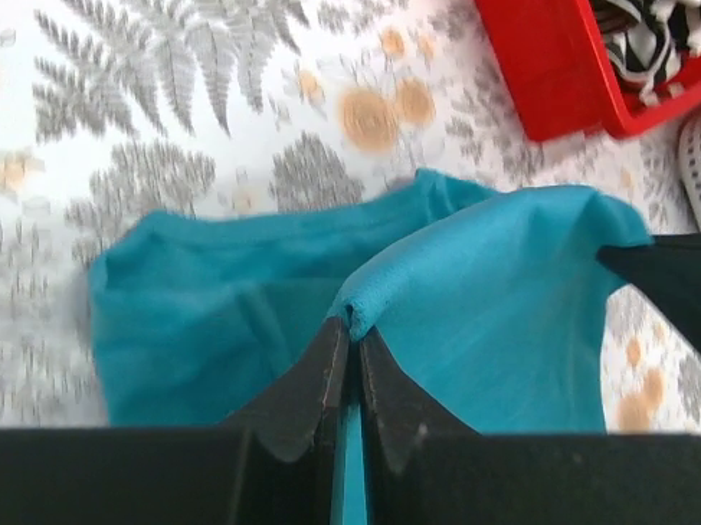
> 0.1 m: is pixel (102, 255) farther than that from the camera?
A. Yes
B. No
A.
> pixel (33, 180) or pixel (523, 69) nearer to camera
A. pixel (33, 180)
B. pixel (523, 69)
A.
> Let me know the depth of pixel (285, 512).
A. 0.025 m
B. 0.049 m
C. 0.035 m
B.
